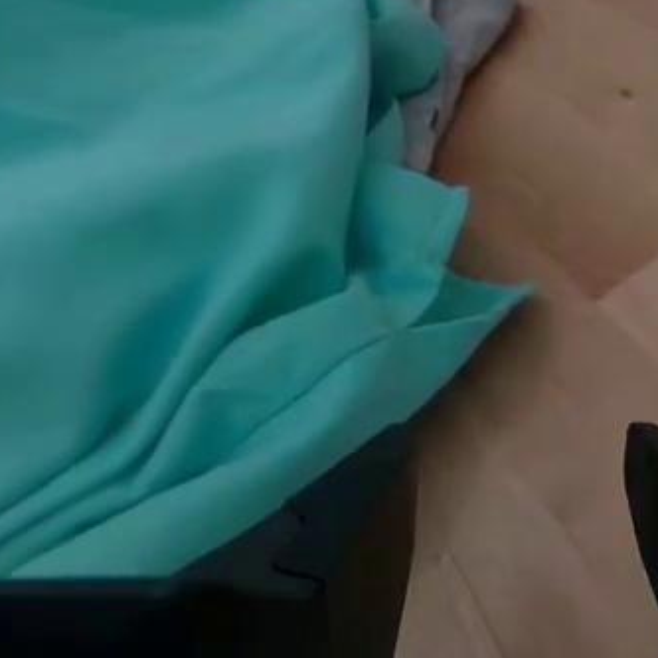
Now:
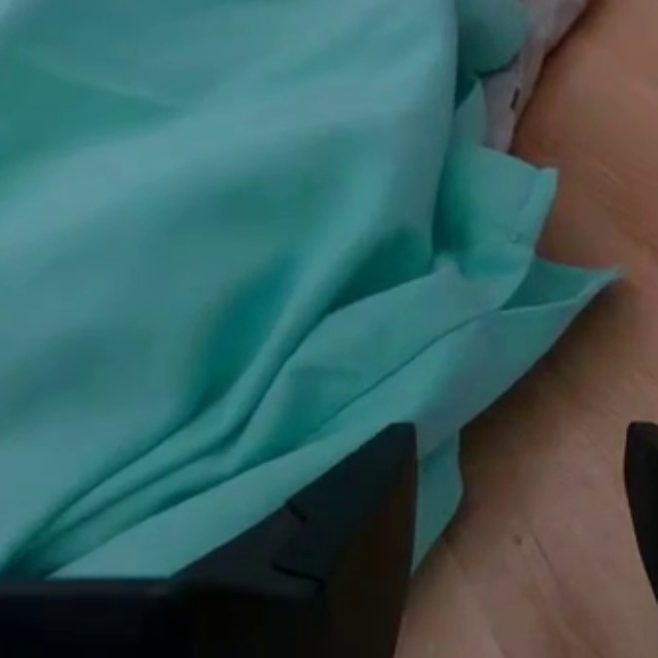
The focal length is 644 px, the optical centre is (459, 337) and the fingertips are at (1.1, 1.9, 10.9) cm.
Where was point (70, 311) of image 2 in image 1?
out of view
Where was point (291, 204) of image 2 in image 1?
[200, 223]
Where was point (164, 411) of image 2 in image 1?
[67, 438]
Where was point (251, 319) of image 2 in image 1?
[158, 341]
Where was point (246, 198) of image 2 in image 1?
[153, 218]
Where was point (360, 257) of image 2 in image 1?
[271, 277]
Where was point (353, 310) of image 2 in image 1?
[263, 331]
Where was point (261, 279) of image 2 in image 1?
[168, 300]
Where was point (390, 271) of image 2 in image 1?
[301, 290]
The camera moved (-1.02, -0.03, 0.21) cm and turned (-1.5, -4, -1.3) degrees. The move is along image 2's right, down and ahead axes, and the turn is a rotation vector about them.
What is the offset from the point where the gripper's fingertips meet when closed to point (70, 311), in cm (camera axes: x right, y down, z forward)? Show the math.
Match in image 1: out of view, so can't triangulate
Depth ≈ 14.2 cm
Right of the camera = (x − centre x) × depth / focal length = (70 − 459) × 14.2 / 644 = -8.6 cm
Down from the camera = (y − centre y) × depth / focal length = (311 − 337) × 14.2 / 644 = -0.6 cm
Offset = (right, down, depth) − fingertips = (-8.6, -0.6, 14.2) − (1.1, 1.9, 10.9) = (-9.7, -2.5, 3.3) cm
Between the fingers? no
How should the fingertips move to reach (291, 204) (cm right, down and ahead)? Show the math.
Match in image 1: (200, 223)
Lens distortion: small
With the camera's turn undone = (200, 223) rotated by (1.5, 4, 1.3) degrees = (252, 203)
Shift in x = 252 − 291 = -39 px
Pixels from centre = 252 − 459 = -207 px
Depth = (focal length × move right − pixels from centre × move ahead) / shift = (644 × (-1.02) − (-207) × 0.21) / (-39) = (-656.88 − (-43.47)) / (-39) = -613.41 / (-39) = 15.7 cm
Right of the camera = (x − centre x) × depth / focal length = (291 − 459) × 15.7 / 644 = -4.1 cm
Down from the camera = (y − centre y) × depth / focal length = (204 − 337) × 15.7 / 644 = -3.2 cm
Offset = (right, down, depth) − fingertips = (-4.1, -3.2, 15.7) − (1.1, 1.9, 10.9) = (-5.2, -5.1, 4.8) cm
Between the fingers? no
